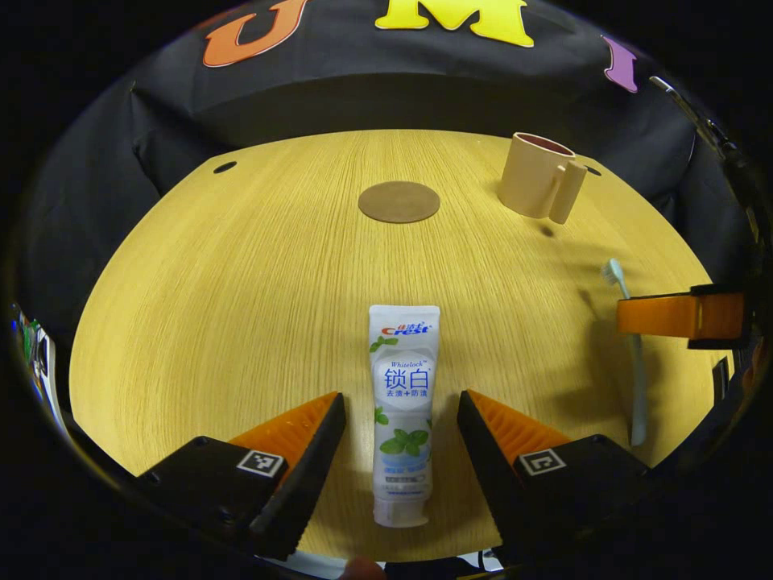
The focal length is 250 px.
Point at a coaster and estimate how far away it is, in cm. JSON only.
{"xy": [398, 201], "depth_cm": 24.4}
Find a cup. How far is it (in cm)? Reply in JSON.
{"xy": [536, 176], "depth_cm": 20.2}
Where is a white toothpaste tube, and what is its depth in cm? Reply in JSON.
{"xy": [403, 403], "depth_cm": 11.5}
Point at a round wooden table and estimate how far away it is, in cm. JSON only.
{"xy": [230, 306], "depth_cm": 16.4}
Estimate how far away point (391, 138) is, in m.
0.38
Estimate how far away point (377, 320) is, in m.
0.14
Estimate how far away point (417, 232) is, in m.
0.22
